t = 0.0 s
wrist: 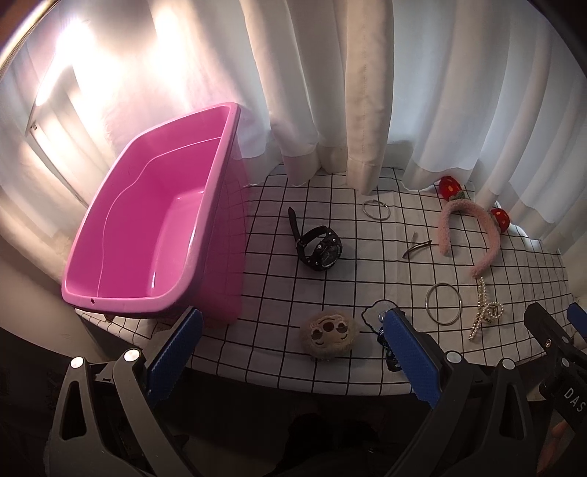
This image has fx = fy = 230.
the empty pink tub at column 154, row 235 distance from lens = 40.5 cm
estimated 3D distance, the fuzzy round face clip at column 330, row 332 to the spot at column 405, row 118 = 39.1 cm
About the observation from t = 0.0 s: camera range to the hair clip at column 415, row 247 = 35.0 cm
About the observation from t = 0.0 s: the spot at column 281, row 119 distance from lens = 34.0 cm
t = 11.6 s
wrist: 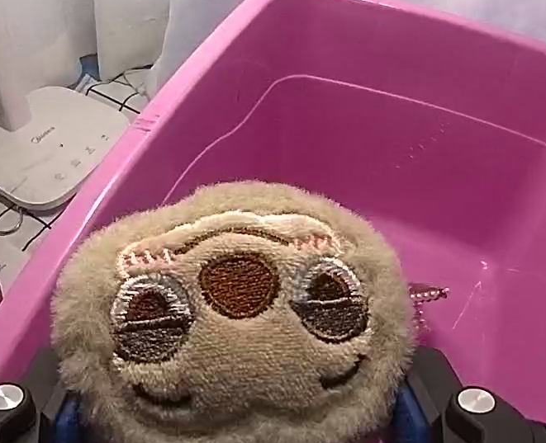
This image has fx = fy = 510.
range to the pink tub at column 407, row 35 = 30.1 cm
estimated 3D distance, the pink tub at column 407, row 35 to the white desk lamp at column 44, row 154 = 33.1 cm
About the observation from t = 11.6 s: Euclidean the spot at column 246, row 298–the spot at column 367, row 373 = 2.6 cm
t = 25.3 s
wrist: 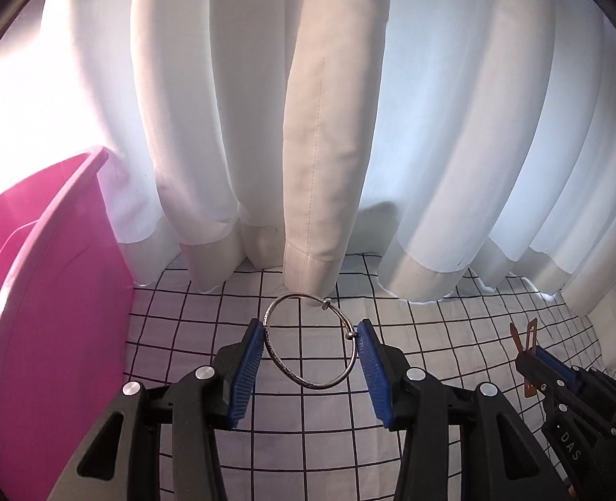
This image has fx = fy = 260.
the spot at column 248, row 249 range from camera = 32.2 cm
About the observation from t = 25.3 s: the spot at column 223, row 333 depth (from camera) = 25.9 cm
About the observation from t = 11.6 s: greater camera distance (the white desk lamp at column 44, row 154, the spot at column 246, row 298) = the white desk lamp at column 44, row 154
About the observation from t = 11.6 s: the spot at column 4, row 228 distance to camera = 39.5 cm
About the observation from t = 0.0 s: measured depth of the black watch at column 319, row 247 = 31.7 cm
